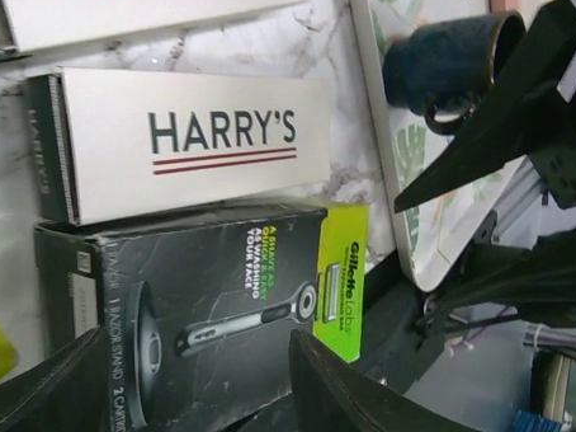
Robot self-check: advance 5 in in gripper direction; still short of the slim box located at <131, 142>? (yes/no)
no
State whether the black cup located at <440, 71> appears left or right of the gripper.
right
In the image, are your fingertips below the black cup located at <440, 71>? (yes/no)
yes
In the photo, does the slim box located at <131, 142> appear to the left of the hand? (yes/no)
yes
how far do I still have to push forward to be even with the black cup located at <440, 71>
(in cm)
23.7
